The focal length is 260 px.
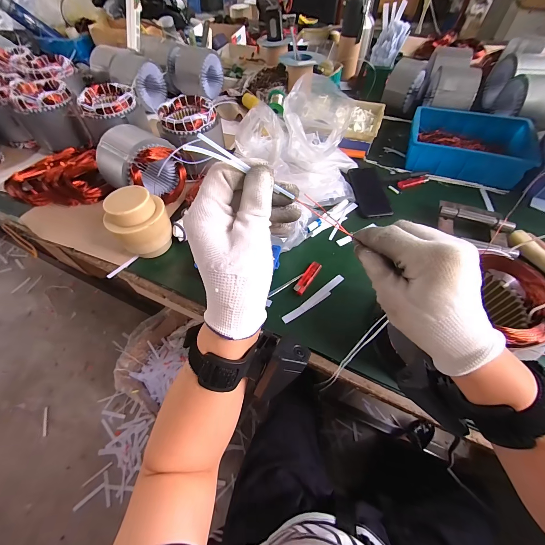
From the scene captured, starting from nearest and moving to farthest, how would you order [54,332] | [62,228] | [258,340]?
[258,340] < [62,228] < [54,332]

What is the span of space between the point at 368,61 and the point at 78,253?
1076mm

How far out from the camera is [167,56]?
1.00 meters

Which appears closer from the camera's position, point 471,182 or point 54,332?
point 471,182

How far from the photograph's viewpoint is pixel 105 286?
4.931ft

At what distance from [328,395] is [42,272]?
1801mm

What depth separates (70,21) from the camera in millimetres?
1272

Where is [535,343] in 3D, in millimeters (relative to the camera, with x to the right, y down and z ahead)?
(283, 76, 279)

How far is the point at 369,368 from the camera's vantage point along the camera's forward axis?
0.45 meters

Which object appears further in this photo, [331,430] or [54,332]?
[54,332]

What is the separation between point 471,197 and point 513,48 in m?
0.71

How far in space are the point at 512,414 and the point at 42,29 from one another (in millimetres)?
2148

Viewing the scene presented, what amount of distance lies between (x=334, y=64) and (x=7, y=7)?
1.52m

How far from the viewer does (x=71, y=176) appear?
0.69 metres

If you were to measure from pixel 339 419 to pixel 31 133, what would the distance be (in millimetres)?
1513

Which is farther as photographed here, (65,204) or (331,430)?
(331,430)

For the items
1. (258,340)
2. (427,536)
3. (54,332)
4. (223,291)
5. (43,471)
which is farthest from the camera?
(54,332)

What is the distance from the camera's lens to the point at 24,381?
1.21 metres

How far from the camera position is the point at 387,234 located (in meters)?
0.19

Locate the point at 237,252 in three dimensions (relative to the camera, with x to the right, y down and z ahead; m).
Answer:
(-0.023, -0.013, 0.171)

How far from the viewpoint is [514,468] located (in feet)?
0.67

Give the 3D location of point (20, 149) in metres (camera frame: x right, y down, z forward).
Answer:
(-0.846, -0.413, 0.874)

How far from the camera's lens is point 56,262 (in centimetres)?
149.9
